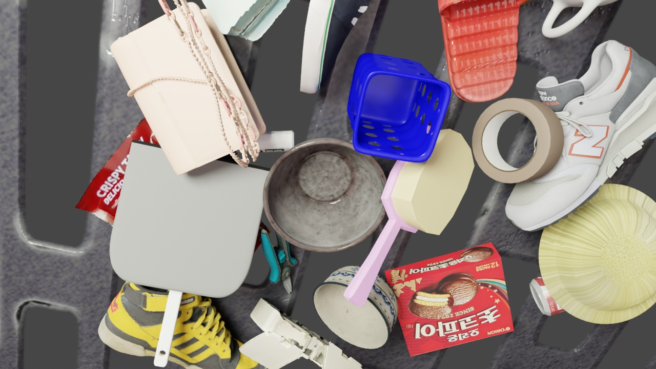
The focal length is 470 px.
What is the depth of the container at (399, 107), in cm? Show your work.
Edges: (407, 59), (387, 158)
True size ≈ 10.8 cm
Size in the image = √((407 - 387)² + (158 - 59)²) = 101 px
Distance from the camera = focal length · true size / size in the image = 470 · 10.8 / 101 = 50.3 cm
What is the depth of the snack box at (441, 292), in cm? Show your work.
Edges: (397, 314), (506, 286)
True size ≈ 15.8 cm
Size in the image = √((506 - 397)² + (314 - 286)²) = 113 px
Distance from the camera = focal length · true size / size in the image = 470 · 15.8 / 113 = 65.7 cm
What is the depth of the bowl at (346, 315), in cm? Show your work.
Edges: (316, 288), (394, 324)
True size ≈ 11.6 cm
Size in the image = √((394 - 316)² + (324 - 288)²) = 86 px
Distance from the camera = focal length · true size / size in the image = 470 · 11.6 / 86 = 63.4 cm
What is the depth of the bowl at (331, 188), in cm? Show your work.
Edges: (263, 189), (383, 189)
True size ≈ 14.5 cm
Size in the image = 383 - 263 = 120 px
Distance from the camera = focal length · true size / size in the image = 470 · 14.5 / 120 = 56.8 cm
